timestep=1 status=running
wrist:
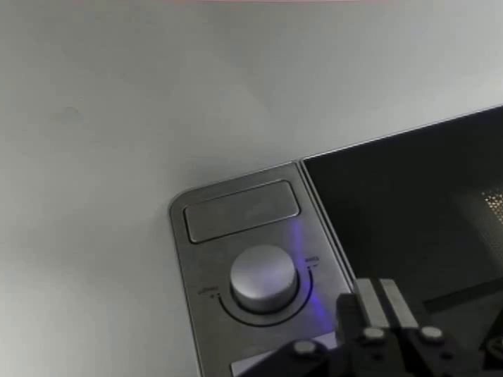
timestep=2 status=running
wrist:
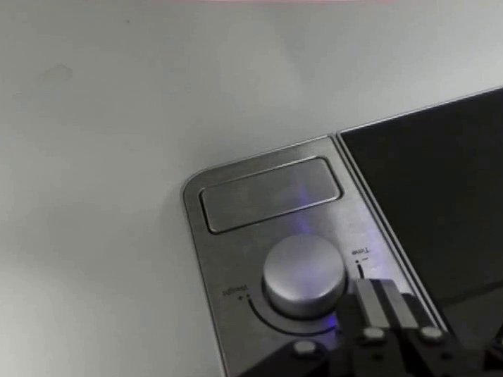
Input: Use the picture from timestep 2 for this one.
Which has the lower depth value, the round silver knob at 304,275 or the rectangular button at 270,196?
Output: the round silver knob
